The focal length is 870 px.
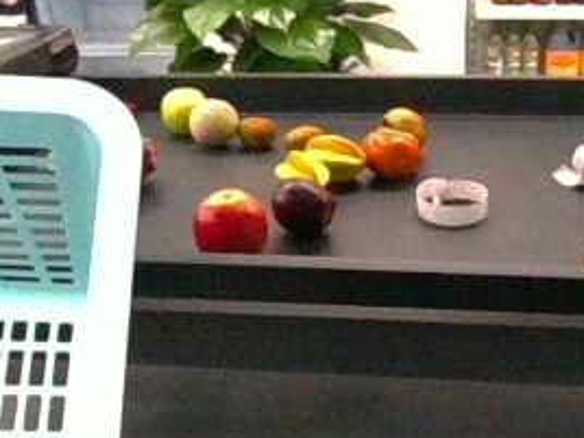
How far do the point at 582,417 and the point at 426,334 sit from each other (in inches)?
6.61

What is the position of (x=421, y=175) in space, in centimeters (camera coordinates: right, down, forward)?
(19.8, -6.5, 131.4)

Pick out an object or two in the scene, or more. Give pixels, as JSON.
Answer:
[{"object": "raised back shelf", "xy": [515, 258]}]

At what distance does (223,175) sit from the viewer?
4.479 feet

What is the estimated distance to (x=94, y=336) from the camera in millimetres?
325

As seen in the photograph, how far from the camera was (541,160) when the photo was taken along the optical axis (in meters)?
1.335

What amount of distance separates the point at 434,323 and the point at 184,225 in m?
0.485

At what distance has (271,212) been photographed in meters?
1.225

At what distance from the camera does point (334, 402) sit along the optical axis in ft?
2.702

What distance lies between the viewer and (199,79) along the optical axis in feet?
5.467

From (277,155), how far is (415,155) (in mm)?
235

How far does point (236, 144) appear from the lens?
1481 mm

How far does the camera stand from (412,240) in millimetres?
1123

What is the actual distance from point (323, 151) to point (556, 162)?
361 millimetres

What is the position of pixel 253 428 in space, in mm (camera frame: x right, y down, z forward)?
(-35, 195, 801)
